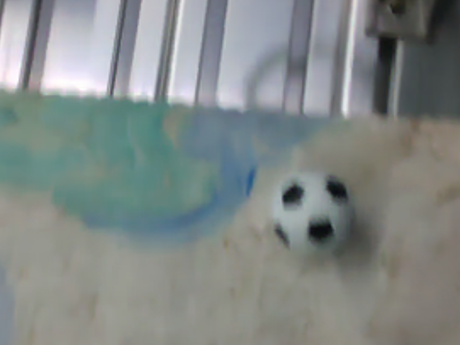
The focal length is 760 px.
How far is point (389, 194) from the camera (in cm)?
33.4
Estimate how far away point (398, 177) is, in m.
0.335
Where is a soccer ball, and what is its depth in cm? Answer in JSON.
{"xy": [313, 203], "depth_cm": 30.1}
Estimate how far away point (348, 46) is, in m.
0.348
